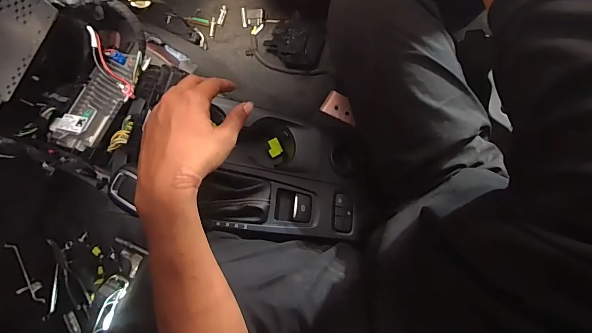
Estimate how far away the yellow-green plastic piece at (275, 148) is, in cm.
64.8
